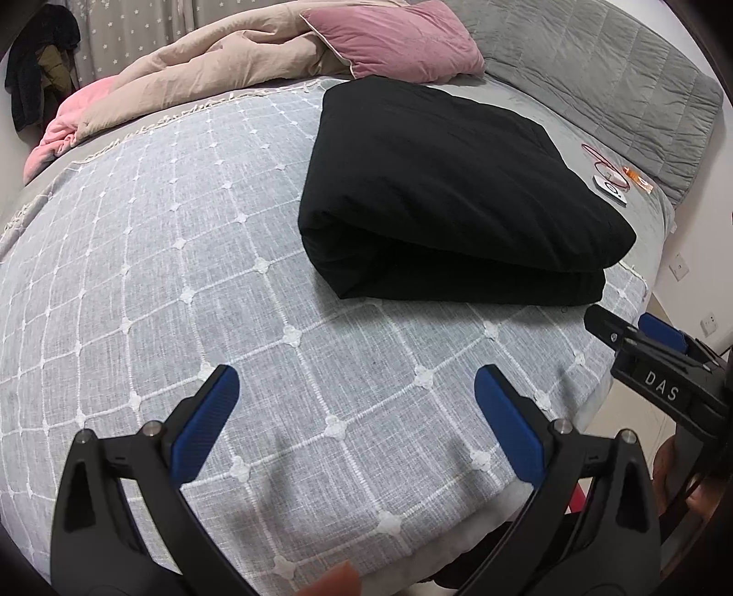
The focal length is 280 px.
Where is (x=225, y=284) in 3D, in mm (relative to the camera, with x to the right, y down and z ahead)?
(-118, -7, 229)

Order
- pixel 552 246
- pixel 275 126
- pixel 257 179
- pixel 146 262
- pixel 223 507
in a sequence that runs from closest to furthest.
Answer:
pixel 223 507 < pixel 552 246 < pixel 146 262 < pixel 257 179 < pixel 275 126

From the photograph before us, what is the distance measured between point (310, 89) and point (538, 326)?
0.678 m

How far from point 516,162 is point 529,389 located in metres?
0.193

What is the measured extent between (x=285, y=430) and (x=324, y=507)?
60 millimetres

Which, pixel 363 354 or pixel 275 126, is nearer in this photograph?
pixel 363 354

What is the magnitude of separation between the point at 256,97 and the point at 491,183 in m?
0.613

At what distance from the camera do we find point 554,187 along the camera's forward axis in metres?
0.180

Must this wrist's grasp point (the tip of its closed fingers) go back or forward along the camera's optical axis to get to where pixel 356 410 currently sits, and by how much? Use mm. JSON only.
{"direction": "forward", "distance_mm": 51}

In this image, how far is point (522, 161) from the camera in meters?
0.203

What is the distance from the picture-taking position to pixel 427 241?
170 mm

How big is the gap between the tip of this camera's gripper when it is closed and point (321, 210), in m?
0.089

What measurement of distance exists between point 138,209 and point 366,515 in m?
0.424

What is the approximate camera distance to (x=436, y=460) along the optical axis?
163 millimetres

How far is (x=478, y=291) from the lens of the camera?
0.217 metres

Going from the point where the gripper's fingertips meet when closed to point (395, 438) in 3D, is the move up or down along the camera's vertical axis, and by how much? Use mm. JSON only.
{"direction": "down", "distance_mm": 64}

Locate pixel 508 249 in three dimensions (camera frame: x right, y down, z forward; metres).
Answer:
(0.101, -0.029, 0.170)

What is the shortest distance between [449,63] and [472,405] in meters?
1.010

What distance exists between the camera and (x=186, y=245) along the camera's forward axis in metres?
0.252

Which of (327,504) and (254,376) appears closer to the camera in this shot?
(327,504)

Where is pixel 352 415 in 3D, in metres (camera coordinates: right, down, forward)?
(-0.004, 0.084, 0.180)

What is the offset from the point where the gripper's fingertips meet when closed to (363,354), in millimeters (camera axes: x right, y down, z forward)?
(3, 11, 74)

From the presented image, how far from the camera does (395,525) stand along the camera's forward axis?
0.135 meters

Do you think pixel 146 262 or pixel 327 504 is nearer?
pixel 327 504

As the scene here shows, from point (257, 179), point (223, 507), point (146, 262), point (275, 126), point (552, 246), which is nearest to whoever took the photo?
point (223, 507)

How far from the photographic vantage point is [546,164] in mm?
204

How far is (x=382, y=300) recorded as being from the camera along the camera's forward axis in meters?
0.231
